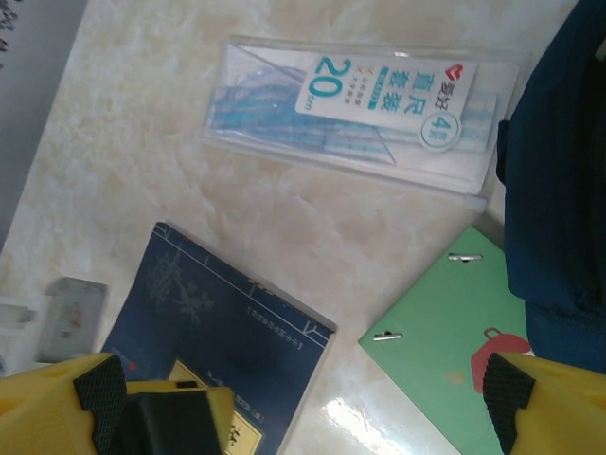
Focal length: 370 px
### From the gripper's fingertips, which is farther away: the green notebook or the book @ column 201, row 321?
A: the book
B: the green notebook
A: the book

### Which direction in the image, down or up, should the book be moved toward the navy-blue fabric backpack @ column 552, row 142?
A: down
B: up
B: up

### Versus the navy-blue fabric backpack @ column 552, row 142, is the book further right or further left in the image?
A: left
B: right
A: left

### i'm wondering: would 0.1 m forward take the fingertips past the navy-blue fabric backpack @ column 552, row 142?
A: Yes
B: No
A: Yes

